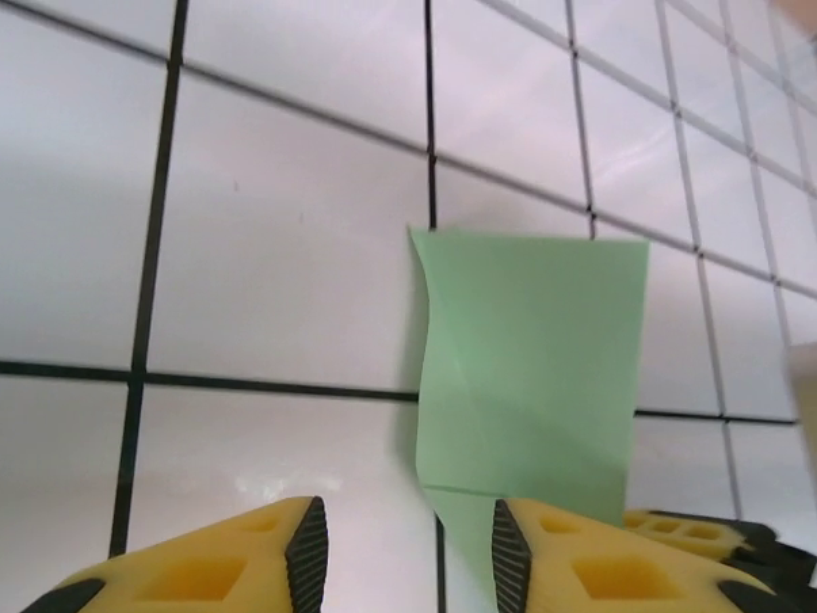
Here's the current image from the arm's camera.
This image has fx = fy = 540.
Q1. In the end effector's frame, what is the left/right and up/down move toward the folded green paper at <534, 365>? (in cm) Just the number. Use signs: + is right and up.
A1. 5.0, -3.5

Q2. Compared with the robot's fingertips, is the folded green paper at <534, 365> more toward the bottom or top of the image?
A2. top

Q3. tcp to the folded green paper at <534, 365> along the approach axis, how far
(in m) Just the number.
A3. 0.114

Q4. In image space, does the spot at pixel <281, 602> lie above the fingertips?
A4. no

